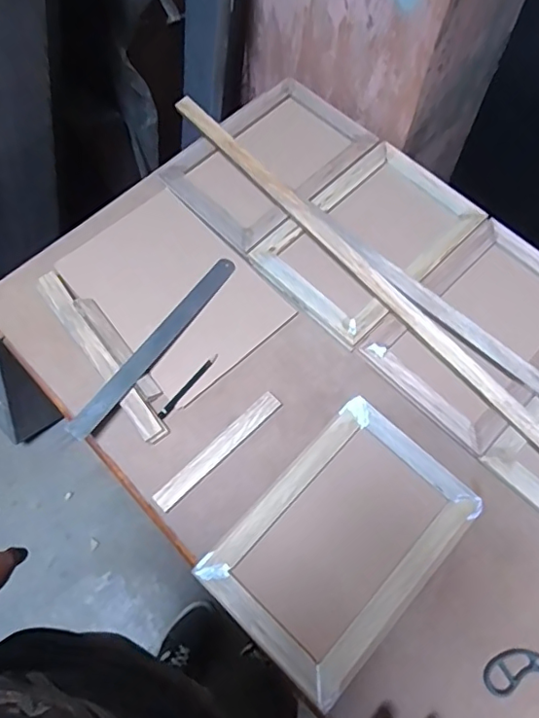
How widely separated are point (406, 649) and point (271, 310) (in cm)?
45.3

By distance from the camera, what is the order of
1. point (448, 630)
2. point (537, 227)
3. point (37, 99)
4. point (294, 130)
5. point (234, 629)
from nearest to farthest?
point (448, 630), point (37, 99), point (294, 130), point (537, 227), point (234, 629)

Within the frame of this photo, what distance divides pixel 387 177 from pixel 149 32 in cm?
54.2

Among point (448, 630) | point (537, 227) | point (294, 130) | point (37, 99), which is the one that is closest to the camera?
point (448, 630)

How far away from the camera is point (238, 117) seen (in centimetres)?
91.2

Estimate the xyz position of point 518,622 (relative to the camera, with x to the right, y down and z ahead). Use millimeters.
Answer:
(283, 300, 617)

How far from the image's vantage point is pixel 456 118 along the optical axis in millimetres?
944

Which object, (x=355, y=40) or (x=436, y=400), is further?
(x=355, y=40)

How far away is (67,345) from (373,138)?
57.1 cm

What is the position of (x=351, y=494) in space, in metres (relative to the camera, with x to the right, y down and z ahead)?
(0.103, 0.170, 0.680)

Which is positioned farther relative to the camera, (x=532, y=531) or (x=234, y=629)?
(x=234, y=629)

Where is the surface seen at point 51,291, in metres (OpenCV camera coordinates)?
(-0.313, -0.097, 0.777)

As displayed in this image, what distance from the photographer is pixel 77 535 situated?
1.39 m

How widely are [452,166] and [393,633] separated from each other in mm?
836

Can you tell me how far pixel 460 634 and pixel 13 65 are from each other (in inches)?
36.34

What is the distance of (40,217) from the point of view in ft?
3.09

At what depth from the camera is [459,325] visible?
0.73 metres

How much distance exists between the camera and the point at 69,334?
2.481 ft

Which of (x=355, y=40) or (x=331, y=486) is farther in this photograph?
(x=355, y=40)

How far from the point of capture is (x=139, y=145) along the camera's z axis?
3.741 feet

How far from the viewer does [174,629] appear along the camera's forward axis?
1.28 meters

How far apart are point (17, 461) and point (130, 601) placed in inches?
19.56

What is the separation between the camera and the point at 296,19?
2.920 ft
